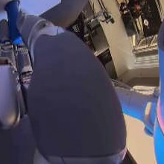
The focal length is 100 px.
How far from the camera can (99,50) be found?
1.511 meters

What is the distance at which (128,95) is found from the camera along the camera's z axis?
0.456 m

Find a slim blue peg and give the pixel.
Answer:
[13,21]

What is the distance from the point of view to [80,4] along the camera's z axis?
0.973 feet

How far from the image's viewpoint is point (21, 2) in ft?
0.324

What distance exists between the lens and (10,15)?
8.3 centimetres

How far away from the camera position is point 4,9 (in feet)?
0.265

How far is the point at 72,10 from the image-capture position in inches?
12.12

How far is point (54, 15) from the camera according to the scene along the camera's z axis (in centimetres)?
24.7
